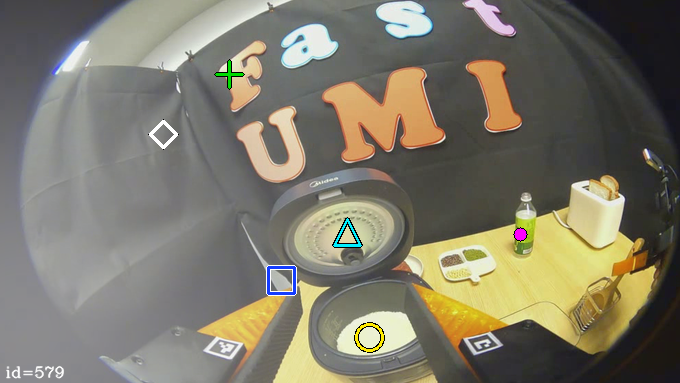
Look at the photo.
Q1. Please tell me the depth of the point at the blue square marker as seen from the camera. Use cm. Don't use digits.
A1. One hundred eighteen centimetres

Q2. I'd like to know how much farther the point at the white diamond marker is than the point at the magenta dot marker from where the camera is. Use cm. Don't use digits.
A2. Twenty-nine centimetres

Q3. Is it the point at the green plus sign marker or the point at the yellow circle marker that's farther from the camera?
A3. The point at the green plus sign marker

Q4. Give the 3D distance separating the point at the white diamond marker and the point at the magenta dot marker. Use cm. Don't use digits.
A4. One hundred forty centimetres

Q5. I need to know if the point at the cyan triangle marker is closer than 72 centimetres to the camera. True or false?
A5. True

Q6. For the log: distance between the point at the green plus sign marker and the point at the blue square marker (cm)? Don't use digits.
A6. One hundred twenty-nine centimetres

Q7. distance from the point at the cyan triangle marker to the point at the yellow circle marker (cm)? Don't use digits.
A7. Twenty-five centimetres

